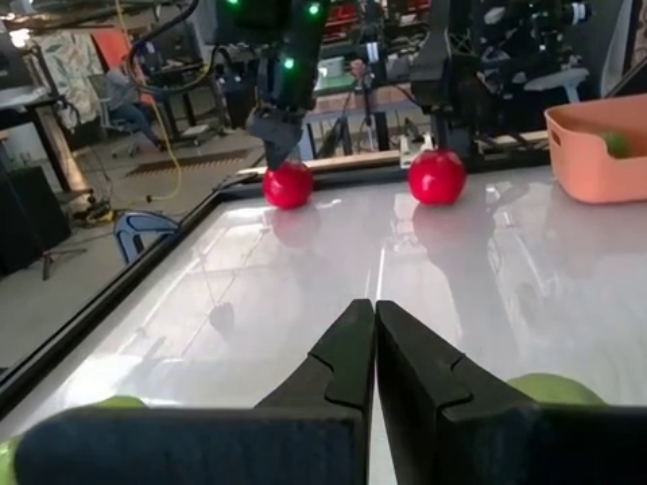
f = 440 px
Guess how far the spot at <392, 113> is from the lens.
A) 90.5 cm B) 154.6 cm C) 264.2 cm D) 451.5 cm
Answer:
B
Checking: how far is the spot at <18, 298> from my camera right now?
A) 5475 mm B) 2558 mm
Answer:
B
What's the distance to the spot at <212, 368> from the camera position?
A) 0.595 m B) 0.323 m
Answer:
B
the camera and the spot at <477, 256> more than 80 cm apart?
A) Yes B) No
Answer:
B
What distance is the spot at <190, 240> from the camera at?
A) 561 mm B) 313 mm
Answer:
A
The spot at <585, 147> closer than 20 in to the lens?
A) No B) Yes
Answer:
B
